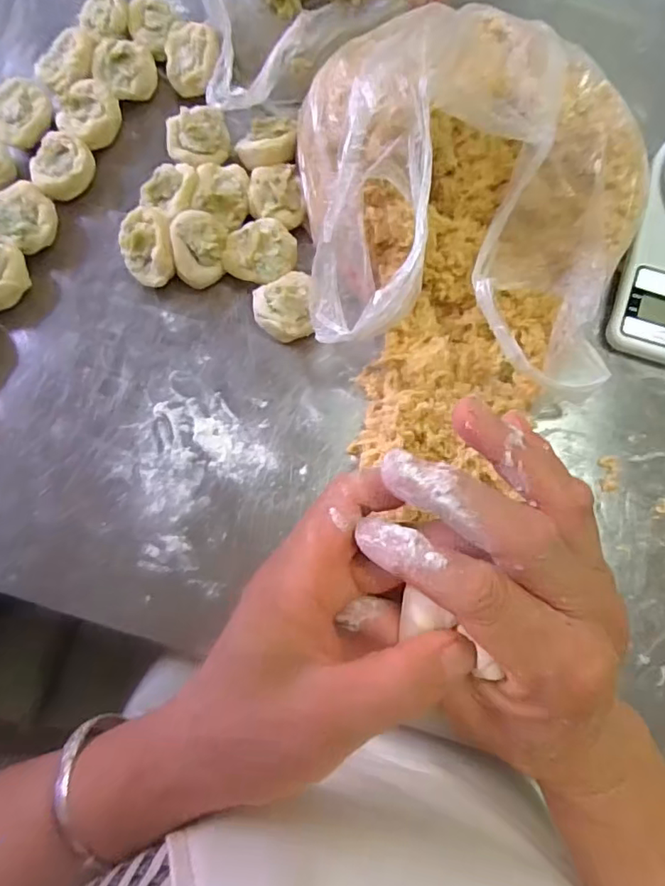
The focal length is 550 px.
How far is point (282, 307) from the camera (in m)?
0.39
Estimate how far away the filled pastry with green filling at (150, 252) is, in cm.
40.5
